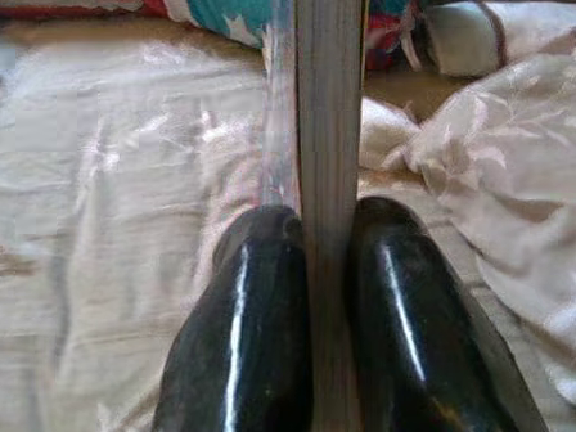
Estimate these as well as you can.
Which one is deeper in the image, the spot at pixel (237, 161) or the spot at pixel (558, 246)?
The spot at pixel (237, 161)

I'd like the distance from the camera to the spot at pixel (84, 266).
52.4 cm

Order the spot at pixel (234, 91) and the spot at pixel (156, 320) by distance to the camera: which is closest?
The spot at pixel (156, 320)

Find which of the spot at pixel (118, 31) and the spot at pixel (518, 178) lies farther from the camera.
The spot at pixel (118, 31)

